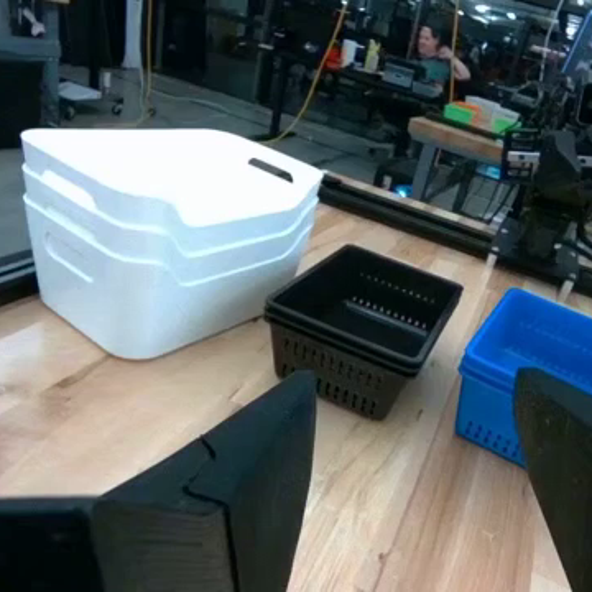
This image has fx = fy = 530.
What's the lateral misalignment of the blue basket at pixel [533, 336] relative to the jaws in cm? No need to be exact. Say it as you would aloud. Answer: Right by fourteen centimetres.
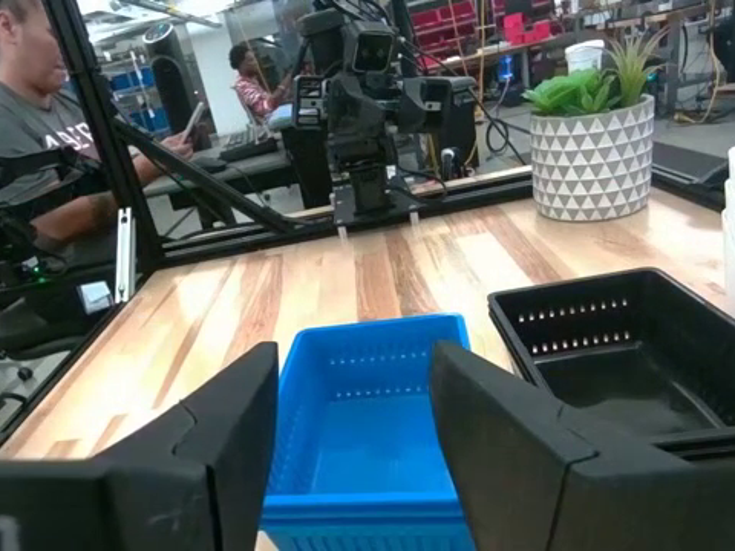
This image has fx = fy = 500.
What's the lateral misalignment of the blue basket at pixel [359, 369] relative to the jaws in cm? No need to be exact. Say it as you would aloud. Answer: Right by three centimetres.
